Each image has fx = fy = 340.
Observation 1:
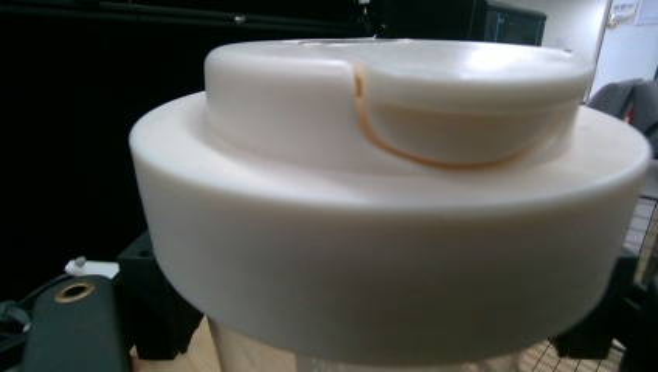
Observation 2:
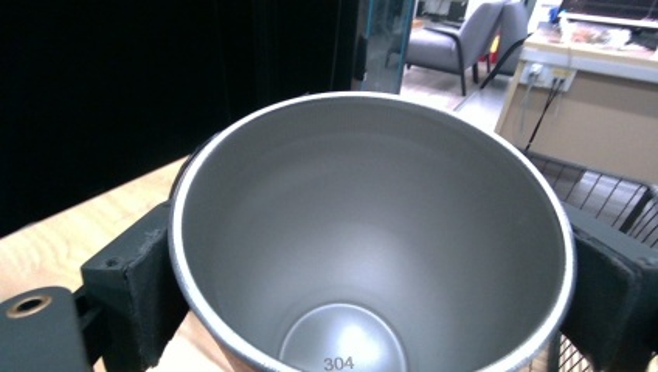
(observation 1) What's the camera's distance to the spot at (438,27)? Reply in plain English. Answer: Estimated at 1.28 metres.
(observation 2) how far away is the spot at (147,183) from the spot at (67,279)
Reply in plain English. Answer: Looks like 0.18 metres.
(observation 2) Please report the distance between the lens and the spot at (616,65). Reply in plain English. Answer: 1.16 metres from the camera.
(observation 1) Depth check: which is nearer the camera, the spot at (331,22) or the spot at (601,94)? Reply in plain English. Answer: I'd say the spot at (331,22).
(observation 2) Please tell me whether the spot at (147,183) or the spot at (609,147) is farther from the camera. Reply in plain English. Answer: The spot at (609,147) is the farther one.
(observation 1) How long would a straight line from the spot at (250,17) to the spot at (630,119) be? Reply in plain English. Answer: Somewhere around 3.50 metres.
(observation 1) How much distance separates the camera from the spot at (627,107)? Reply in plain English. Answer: It's roughly 2.91 metres from the lens.
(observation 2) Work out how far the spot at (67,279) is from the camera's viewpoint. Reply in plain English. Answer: Maybe 0.35 metres.
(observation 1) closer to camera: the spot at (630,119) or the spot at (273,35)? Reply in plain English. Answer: Going with the spot at (273,35).
